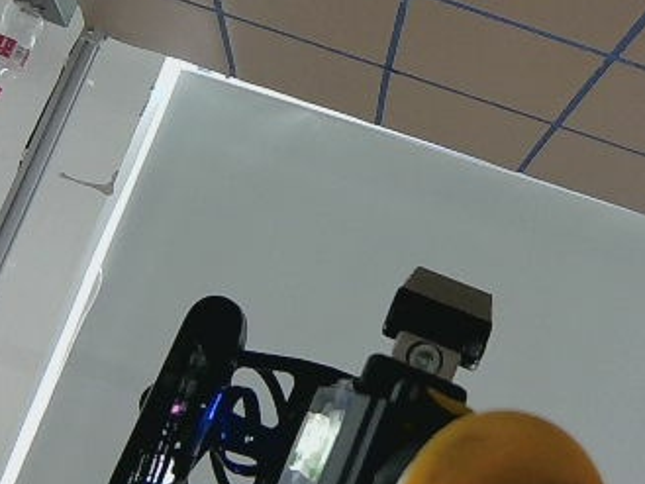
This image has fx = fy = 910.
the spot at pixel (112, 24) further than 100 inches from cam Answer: No
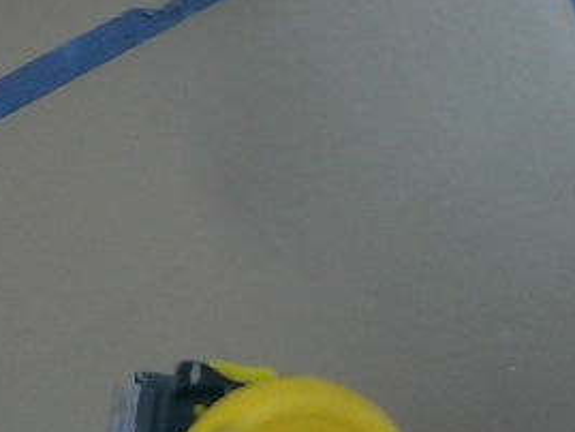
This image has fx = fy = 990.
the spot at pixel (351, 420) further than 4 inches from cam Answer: Yes
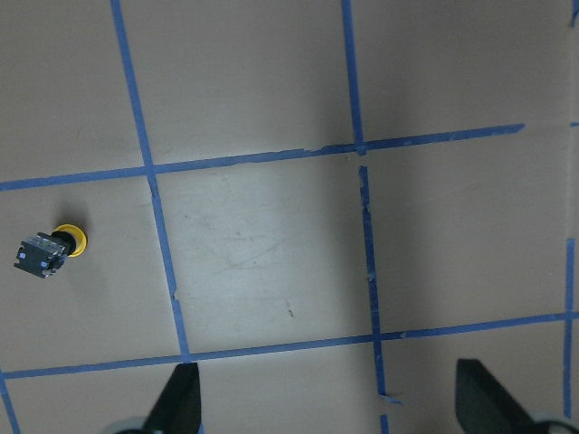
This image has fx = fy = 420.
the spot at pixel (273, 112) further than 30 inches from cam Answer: No
